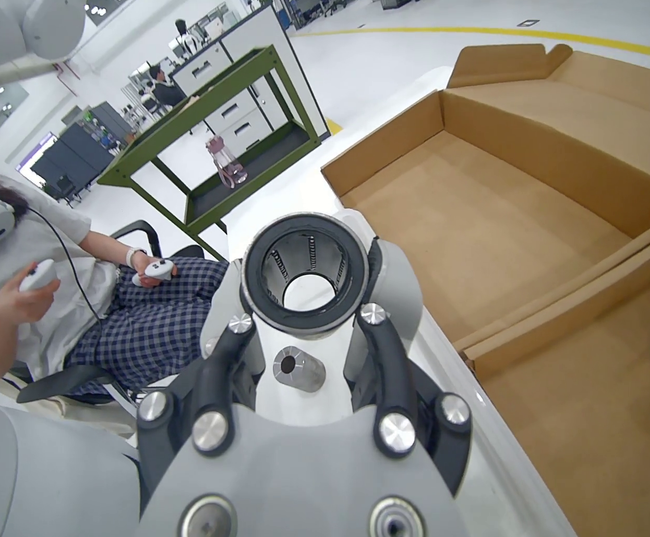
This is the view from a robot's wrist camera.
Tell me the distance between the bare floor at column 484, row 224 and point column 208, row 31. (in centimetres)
~626 cm
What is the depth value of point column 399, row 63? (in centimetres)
~209 cm
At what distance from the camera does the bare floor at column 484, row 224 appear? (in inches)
~11 in
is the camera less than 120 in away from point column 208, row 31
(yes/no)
no
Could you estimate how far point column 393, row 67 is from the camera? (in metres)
~2.10 m
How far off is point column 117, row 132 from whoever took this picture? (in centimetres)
~409 cm
